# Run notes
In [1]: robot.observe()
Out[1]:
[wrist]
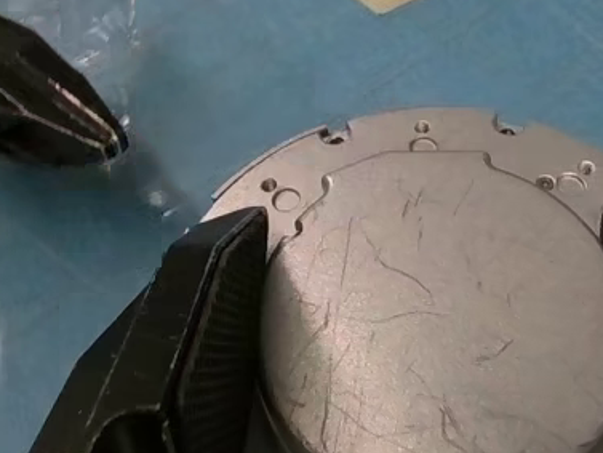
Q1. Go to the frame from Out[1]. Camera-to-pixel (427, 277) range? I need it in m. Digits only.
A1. 0.091

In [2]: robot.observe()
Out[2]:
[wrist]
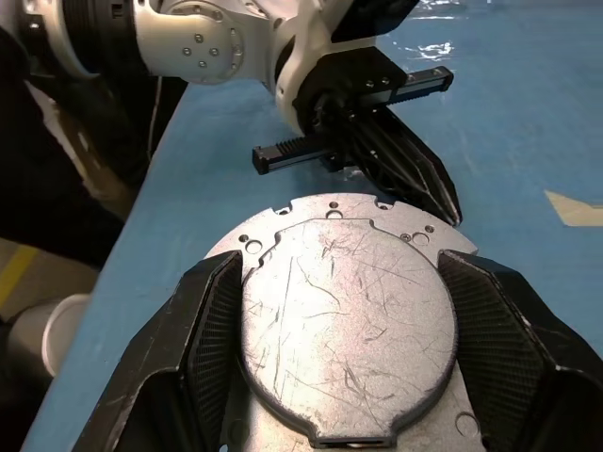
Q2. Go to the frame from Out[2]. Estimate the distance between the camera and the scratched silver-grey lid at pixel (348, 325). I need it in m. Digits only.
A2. 0.082

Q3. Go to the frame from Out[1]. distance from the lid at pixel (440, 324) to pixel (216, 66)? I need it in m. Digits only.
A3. 0.141

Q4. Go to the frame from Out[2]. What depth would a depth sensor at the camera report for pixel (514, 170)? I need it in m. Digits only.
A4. 0.231

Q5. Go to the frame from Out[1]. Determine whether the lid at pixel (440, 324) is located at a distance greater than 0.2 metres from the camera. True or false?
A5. false

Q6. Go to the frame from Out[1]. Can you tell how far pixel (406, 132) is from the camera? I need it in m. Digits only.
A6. 0.117

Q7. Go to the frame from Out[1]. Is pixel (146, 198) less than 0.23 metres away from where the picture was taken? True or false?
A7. true

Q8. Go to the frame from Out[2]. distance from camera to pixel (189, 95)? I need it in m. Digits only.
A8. 0.349

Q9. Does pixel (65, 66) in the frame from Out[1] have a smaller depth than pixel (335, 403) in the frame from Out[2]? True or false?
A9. false

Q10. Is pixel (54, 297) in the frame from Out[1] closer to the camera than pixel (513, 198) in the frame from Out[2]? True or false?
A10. true

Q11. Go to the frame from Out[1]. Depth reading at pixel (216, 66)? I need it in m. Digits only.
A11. 0.203

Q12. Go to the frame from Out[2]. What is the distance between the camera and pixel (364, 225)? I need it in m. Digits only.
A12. 0.101

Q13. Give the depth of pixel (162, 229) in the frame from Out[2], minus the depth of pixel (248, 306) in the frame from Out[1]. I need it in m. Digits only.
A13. 0.139

